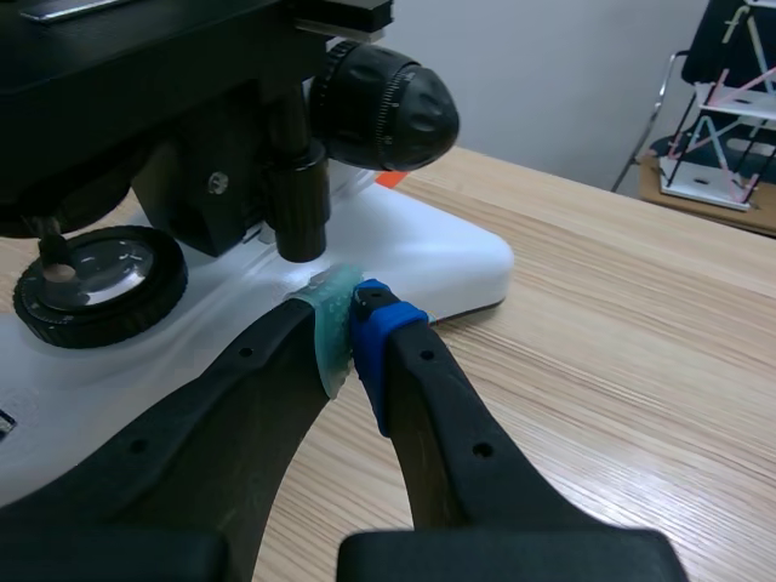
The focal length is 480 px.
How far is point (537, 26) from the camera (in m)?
1.084
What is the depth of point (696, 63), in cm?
87.9
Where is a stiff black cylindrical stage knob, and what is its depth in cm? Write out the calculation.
Pixel: (297, 195)
Edges: (263, 177), (327, 172)
Size in the image = √((327 − 263)² + (177 − 172)²) = 64 px
Real size ≈ 2.4 cm
Distance from the camera = focal length × real size / size in the image = 480 × 2.4 / 64 = 18.0 cm
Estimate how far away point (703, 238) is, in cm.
36.2
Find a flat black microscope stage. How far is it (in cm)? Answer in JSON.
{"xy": [123, 50], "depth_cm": 10.4}
